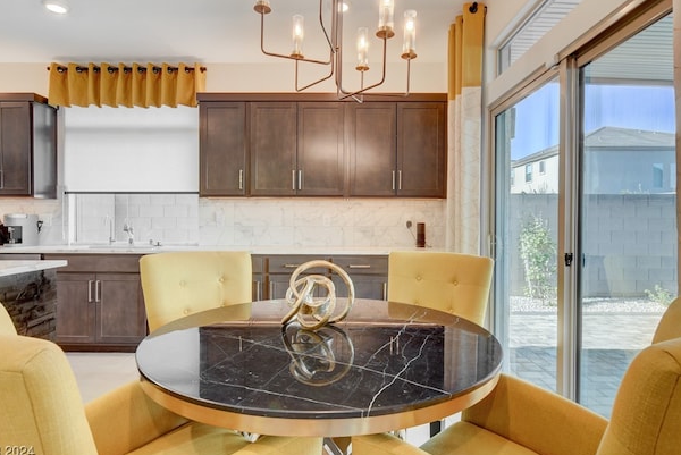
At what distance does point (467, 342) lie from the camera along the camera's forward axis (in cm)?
125

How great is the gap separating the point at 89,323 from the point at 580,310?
3722mm

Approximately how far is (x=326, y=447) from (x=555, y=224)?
173 centimetres

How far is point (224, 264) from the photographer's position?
191 cm

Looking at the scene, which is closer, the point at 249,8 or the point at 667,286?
the point at 667,286

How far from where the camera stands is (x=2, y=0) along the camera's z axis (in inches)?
109

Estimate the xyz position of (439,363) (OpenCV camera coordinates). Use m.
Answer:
(0.27, 0.37, 1.06)

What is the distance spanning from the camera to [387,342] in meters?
1.24

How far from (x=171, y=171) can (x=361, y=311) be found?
9.87 ft

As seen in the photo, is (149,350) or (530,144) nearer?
(149,350)

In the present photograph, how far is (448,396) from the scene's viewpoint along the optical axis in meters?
0.87

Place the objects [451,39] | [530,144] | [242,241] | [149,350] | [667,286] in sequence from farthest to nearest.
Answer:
[242,241], [451,39], [530,144], [667,286], [149,350]

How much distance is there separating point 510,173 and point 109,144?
3.78m

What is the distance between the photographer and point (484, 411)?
1259 mm

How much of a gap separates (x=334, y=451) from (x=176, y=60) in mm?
3850

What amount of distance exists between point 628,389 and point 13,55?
5118 mm

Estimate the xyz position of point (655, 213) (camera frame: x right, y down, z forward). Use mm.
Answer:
(1279, -56, 1577)

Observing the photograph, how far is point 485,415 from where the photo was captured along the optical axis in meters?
1.26

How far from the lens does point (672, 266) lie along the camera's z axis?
4.94ft

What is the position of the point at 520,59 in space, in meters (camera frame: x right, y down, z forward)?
(1.14, -1.07, 2.44)

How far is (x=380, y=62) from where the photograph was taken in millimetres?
3789

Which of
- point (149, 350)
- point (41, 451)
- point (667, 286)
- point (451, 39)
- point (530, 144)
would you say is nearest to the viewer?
point (41, 451)

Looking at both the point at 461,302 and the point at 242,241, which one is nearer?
the point at 461,302
